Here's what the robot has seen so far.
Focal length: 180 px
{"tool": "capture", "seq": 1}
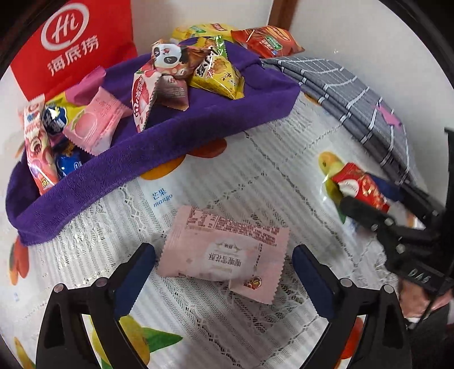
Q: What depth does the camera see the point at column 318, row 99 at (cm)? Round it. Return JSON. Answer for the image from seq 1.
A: {"value_cm": 20}
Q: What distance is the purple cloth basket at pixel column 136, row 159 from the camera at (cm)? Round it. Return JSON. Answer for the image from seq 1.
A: {"value_cm": 12}
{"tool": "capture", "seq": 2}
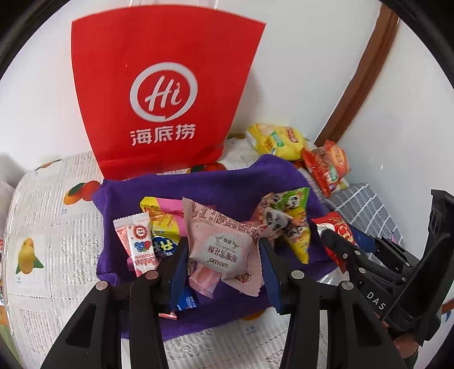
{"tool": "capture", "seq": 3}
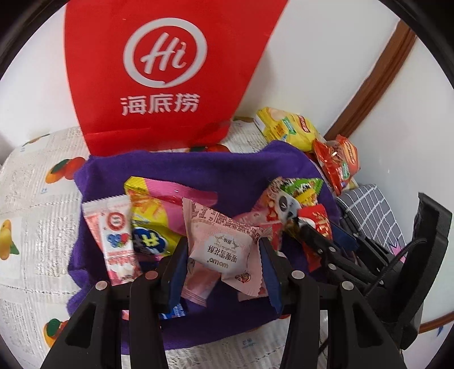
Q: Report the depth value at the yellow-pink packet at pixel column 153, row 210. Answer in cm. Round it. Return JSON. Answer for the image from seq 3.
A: {"value_cm": 13}
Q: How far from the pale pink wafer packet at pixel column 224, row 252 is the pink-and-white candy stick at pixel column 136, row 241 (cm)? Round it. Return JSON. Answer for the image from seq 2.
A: {"value_cm": 9}
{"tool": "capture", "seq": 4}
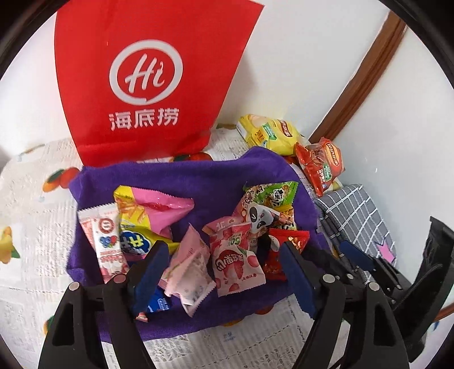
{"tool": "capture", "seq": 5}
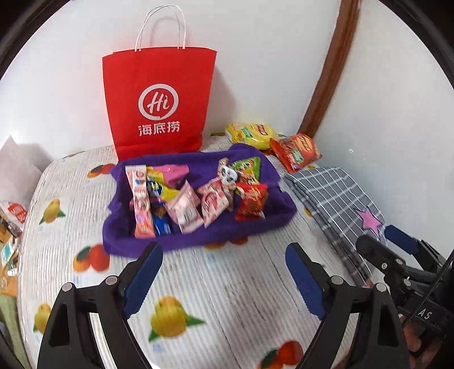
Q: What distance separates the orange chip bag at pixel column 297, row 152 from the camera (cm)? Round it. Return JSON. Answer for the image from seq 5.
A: {"value_cm": 46}
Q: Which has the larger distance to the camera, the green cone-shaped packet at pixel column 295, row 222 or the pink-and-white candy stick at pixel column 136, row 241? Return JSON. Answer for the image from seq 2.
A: {"value": "green cone-shaped packet"}
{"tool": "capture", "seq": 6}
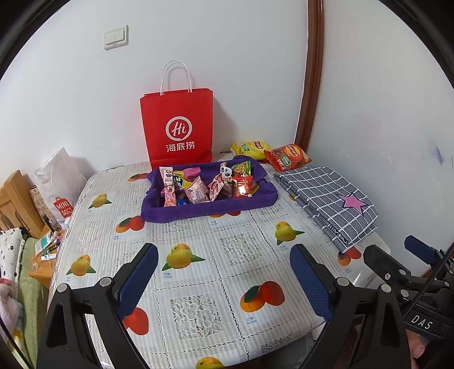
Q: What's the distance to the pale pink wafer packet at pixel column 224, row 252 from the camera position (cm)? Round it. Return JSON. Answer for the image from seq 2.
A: {"value_cm": 11}
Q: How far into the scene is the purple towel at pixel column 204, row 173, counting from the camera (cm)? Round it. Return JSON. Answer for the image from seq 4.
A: {"value_cm": 26}
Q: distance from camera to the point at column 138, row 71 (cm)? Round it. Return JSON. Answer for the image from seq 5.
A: {"value_cm": 23}
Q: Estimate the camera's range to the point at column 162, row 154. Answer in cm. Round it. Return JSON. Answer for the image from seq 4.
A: {"value_cm": 27}
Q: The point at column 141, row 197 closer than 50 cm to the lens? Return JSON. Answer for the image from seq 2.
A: {"value": true}
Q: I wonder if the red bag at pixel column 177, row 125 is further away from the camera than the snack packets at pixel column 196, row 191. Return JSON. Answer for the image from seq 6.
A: {"value": true}
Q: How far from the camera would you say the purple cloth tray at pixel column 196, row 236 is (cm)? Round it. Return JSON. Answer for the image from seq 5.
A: {"value_cm": 26}
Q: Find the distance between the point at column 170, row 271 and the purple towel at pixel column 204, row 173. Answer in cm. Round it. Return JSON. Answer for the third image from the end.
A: {"value_cm": 15}
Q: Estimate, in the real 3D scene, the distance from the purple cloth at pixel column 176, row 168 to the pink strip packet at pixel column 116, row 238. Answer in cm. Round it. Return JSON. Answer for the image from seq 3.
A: {"value_cm": 13}
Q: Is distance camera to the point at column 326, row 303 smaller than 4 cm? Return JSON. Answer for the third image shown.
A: {"value": false}
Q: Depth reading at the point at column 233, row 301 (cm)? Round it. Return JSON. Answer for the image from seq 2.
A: {"value_cm": 19}
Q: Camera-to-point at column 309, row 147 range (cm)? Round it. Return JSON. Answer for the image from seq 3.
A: {"value_cm": 35}
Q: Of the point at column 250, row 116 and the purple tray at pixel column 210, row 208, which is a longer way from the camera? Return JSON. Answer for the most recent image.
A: {"value": "point at column 250, row 116"}
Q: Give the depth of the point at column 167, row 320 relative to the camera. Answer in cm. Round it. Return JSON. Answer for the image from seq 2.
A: {"value_cm": 15}
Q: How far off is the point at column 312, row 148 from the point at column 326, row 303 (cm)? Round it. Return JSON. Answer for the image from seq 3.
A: {"value_cm": 37}
